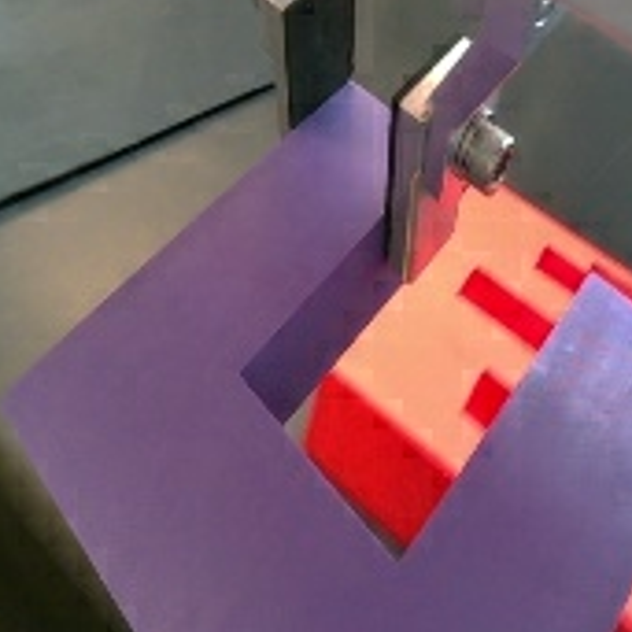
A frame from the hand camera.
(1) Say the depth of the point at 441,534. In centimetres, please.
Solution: 13.8 centimeters.
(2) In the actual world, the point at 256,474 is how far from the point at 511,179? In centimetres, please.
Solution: 42.4 centimeters.
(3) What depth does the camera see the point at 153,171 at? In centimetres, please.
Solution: 43.0 centimeters.
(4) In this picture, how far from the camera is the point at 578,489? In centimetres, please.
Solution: 14.1 centimeters.
